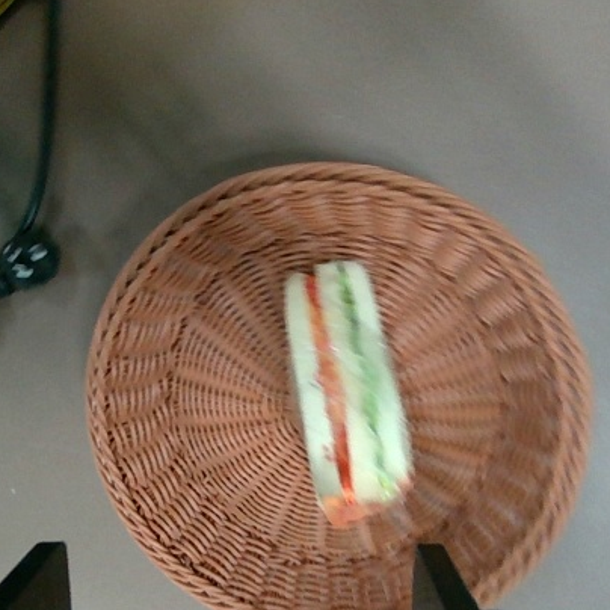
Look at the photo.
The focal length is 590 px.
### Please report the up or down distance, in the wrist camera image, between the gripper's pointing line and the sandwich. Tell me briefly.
1.7 centimetres up in the tool frame.

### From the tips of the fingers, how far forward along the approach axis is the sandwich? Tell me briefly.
Close to 13.4 centimetres.

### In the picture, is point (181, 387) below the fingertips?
No.

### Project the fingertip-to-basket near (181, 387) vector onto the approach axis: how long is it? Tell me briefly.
That'd be 23.8 centimetres.

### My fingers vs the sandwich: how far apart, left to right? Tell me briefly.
4.1 centimetres right, more or less.

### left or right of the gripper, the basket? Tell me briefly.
left

